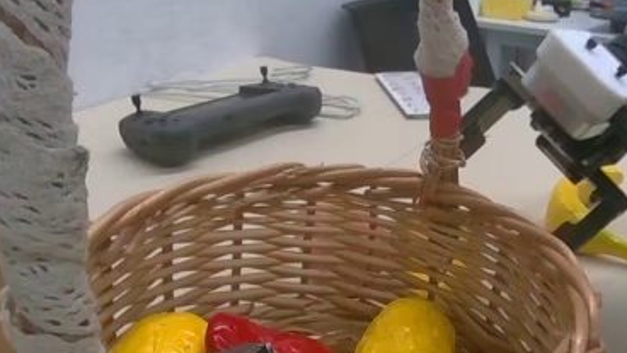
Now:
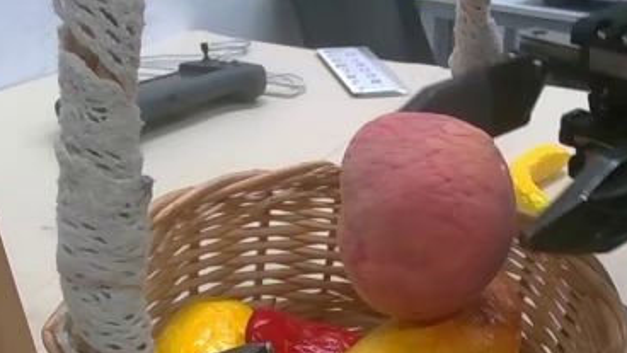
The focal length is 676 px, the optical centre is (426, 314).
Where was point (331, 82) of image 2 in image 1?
[386, 104]
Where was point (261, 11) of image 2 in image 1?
[326, 38]
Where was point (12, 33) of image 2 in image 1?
[88, 58]
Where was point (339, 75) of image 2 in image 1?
[395, 98]
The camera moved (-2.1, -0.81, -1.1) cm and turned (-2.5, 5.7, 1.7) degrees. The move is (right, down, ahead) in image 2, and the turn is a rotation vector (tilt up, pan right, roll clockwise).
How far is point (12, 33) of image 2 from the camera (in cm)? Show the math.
In image 1: (88, 58)
Lens distortion: too large to triangulate
Depth by eye ≈ 69.4 cm
